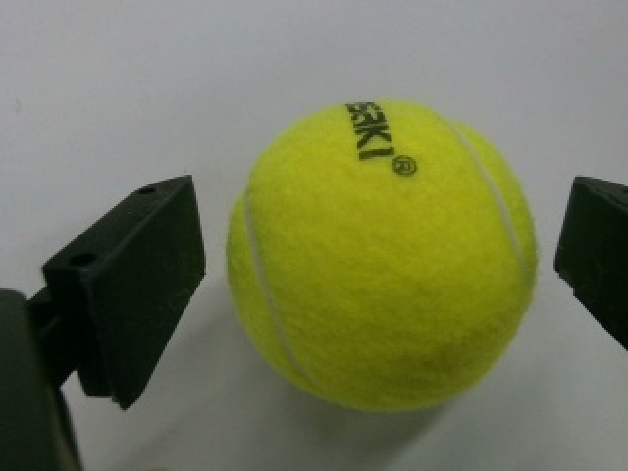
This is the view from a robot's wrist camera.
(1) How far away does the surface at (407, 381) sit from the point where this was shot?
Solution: ~6.9 cm
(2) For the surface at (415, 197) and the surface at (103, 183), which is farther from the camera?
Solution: The surface at (103, 183)
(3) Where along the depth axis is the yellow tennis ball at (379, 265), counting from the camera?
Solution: ~6.4 cm
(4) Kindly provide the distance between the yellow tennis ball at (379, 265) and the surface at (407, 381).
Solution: ~2.1 cm
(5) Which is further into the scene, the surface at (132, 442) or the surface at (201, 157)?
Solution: The surface at (201, 157)
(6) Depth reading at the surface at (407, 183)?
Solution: ~6.6 cm
